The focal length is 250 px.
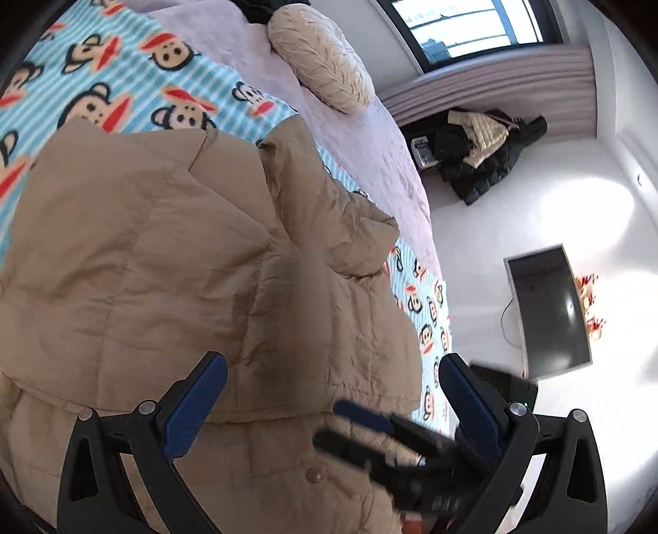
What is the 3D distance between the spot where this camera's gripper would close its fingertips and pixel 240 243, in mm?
102

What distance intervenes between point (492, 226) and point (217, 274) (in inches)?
69.17

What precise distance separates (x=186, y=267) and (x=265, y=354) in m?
0.088

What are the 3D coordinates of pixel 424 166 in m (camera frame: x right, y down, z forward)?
(0.654, -0.799, 1.574)

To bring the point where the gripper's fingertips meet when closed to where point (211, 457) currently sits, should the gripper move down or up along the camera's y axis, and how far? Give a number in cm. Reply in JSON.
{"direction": "down", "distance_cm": 8.6}

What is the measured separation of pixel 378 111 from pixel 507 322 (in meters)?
1.284

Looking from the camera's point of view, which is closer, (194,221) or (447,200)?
(194,221)

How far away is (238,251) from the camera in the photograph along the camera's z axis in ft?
0.574

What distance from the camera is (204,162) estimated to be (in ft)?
0.543

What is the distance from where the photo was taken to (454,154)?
1.402 metres

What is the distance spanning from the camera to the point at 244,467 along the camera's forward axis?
142 millimetres

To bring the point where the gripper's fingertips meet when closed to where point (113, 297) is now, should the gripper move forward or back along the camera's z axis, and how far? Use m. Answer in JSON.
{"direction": "back", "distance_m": 0.027}

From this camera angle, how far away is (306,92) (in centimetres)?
41.5

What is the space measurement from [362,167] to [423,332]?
0.415 meters

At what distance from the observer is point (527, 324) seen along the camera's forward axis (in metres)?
1.040

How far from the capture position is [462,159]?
1.412 metres

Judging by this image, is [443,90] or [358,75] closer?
[358,75]

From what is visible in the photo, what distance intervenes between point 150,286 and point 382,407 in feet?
1.057

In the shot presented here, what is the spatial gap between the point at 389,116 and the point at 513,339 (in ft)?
4.491

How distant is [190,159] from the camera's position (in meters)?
0.158

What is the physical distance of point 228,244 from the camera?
0.551 feet

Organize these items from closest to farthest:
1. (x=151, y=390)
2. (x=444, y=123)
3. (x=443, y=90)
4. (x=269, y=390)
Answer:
1. (x=151, y=390)
2. (x=269, y=390)
3. (x=443, y=90)
4. (x=444, y=123)

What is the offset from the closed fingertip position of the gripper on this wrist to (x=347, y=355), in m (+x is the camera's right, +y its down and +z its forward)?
(0.019, 0.051, 0.149)

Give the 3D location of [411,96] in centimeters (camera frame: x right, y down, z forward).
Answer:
(52.3, -120.4, 128.1)

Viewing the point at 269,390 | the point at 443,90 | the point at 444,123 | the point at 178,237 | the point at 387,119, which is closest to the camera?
the point at 178,237

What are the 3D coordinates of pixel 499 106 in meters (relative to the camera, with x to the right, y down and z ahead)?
(1.261, -1.304, 1.239)

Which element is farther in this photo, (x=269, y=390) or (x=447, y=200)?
(x=447, y=200)
